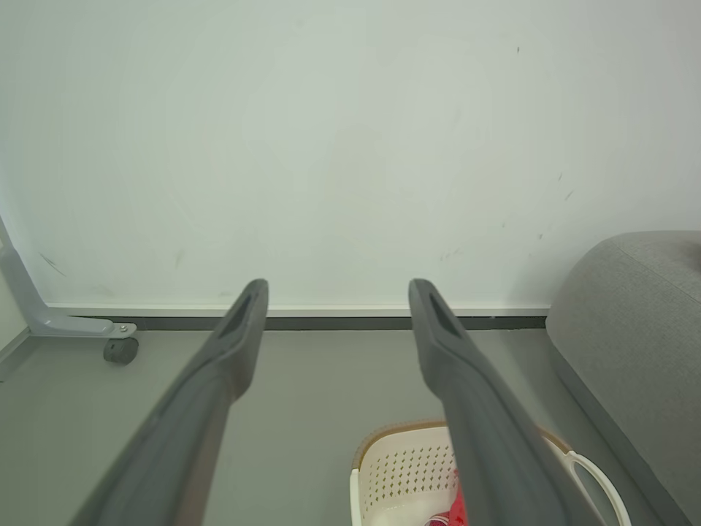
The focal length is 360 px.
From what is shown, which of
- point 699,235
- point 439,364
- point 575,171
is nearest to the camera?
point 439,364

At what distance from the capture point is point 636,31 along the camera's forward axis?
23.26 inches

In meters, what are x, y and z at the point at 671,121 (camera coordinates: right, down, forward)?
(0.610, -0.269, 0.668)

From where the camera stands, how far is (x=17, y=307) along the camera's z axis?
61.1cm

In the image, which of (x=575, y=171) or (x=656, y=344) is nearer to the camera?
(x=656, y=344)

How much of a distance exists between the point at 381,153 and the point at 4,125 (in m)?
0.655

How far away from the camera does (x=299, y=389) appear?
67.3cm

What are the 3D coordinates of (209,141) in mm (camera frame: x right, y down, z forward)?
(-245, -212, 608)

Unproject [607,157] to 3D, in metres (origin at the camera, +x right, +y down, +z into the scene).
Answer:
(0.499, -0.205, 0.690)

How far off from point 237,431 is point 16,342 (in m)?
0.461

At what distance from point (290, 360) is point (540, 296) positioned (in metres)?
0.596

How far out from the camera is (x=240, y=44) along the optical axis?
549mm

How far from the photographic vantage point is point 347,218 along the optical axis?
0.699m

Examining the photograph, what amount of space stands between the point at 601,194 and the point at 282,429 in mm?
773

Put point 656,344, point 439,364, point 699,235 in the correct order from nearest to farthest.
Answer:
point 439,364
point 656,344
point 699,235

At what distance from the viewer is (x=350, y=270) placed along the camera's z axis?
0.753 m

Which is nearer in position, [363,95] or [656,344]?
[656,344]

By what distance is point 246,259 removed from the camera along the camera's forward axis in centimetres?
71.6

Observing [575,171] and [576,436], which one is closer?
[576,436]

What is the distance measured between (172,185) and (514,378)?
77.8 cm

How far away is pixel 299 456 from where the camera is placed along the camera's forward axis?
1.825ft

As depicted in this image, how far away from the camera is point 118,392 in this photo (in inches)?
24.48

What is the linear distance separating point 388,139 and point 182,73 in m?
0.357
